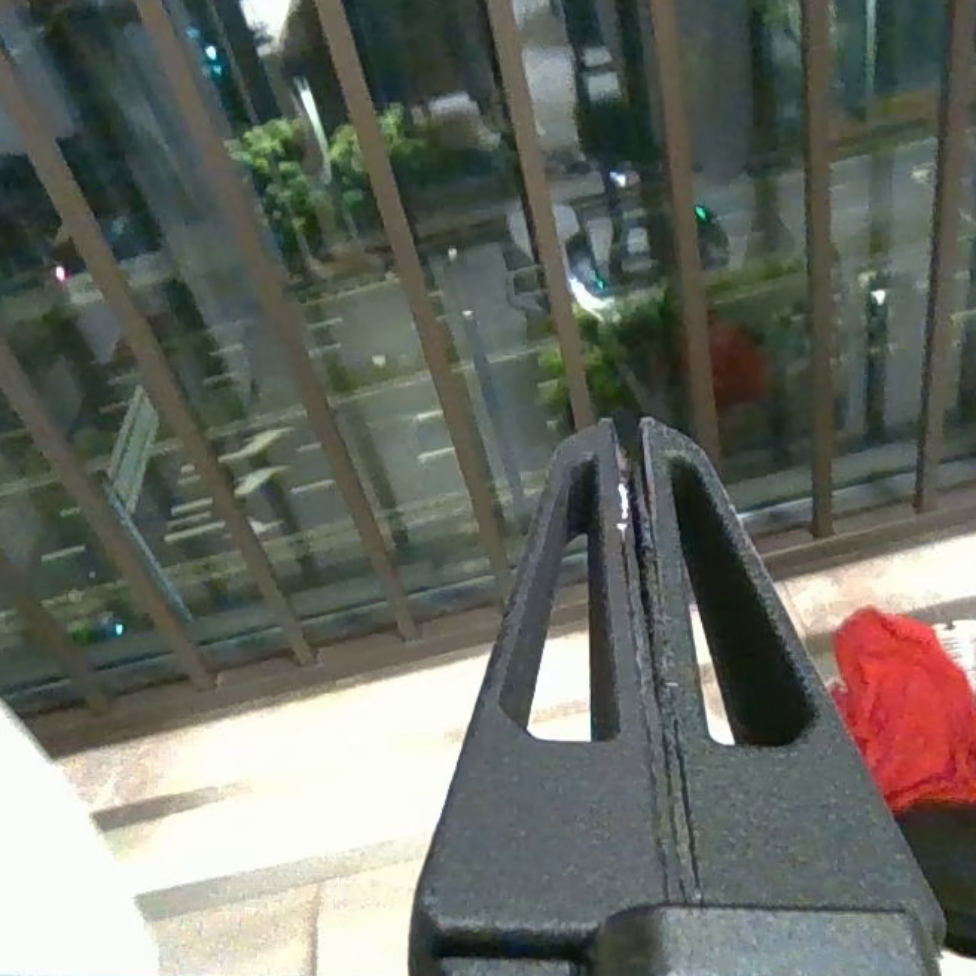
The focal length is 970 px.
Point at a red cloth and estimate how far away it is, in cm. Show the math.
Pixel: (905, 695)
Edge pixels: (859, 610), (960, 804)
Size in pixels = sqrt((960 - 859)**2 + (804 - 610)**2) = 219 px
Real size ~ 19.1 cm
Depth = focal length * real size / size in pixels = 970 * 19.1 / 219 = 84.6 cm
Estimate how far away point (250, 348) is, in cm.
94.6
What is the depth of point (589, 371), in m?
0.990
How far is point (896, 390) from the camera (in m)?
1.075
